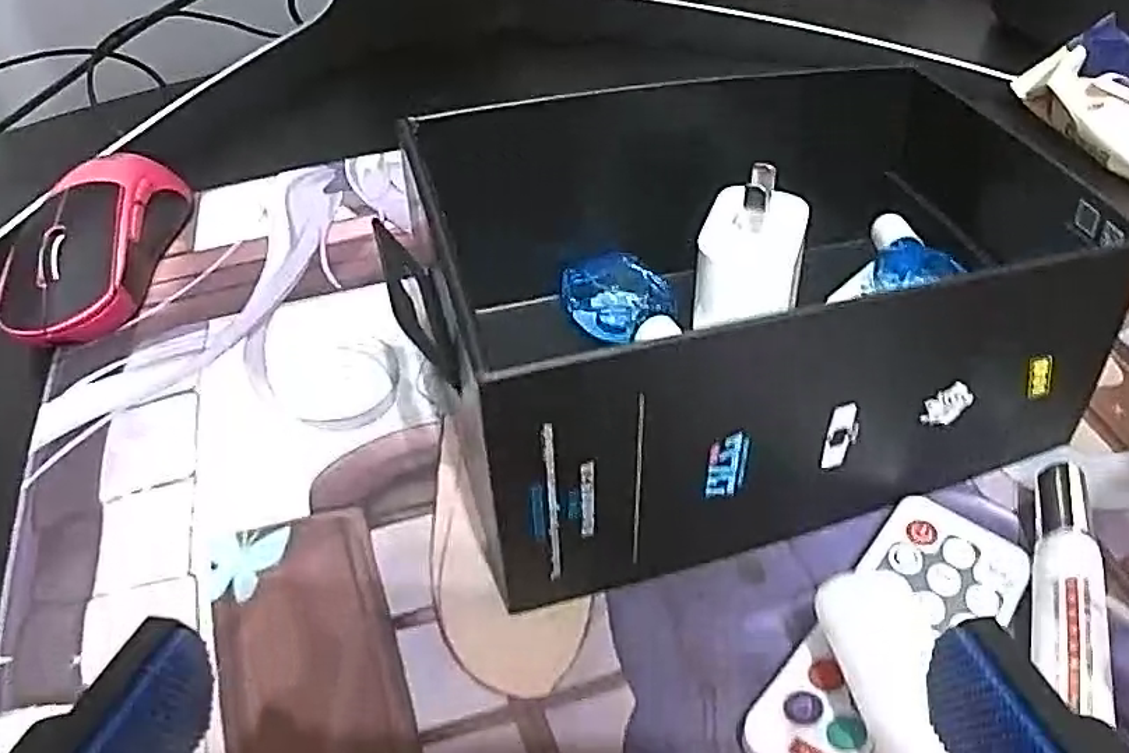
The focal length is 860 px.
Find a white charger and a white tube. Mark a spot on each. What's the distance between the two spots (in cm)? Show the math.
White charger: pixel (752, 250), depth ≈ 22.3 cm
White tube: pixel (1069, 607), depth ≈ 16.5 cm
Difference in the image plane ≈ 10.7 cm
Depth difference = 22.3 − 16.5 = 5.8 cm
Total distance = √(difference in the image plane² + depth difference²) = √(10.7² + 5.8²) = 12.2 cm
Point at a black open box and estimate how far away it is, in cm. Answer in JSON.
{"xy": [787, 425], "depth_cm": 17.7}
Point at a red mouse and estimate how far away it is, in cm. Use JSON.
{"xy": [88, 257], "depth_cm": 26.7}
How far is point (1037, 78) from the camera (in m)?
0.389
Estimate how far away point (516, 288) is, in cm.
27.4
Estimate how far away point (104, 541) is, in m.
0.209
